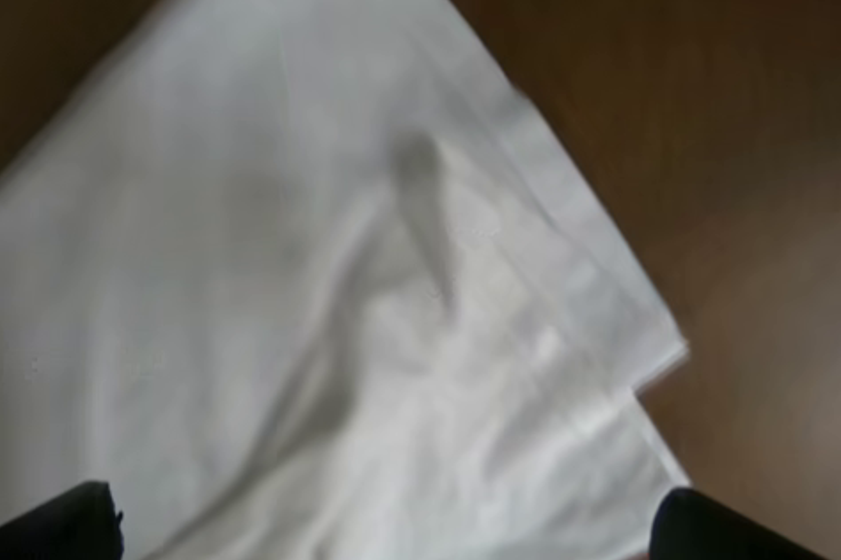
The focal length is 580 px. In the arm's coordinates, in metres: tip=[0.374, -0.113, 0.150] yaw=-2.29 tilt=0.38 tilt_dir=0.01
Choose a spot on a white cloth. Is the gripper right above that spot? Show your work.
White cloth: pixel (286, 311)
Spot straight below the gripper: (482, 332)
Gap right in the picture: about -0.091 m
Gap up in the picture: about 0.005 m
Picture right, in the arm's axes = (cos(yaw), sin(yaw)) = (cos(-2.29), sin(-2.29)) = (-0.659, -0.752)
Picture up, in the arm's axes = (-sin(yaw), cos(yaw)) = (0.752, -0.659)
Move = gap right * picture right + gap up * picture up = -0.091 * (-0.659, -0.752) + 0.005 * (0.752, -0.659) = (0.064, 0.065) m
Target = tip + move = (0.374, -0.113) + (0.064, 0.065) = (0.438, -0.048) m
Length of the move = sqrt(0.064^2 + 0.065^2) = 0.091 m
Lined up (within 0.02 m)? 0.091 >= 0.02, so no
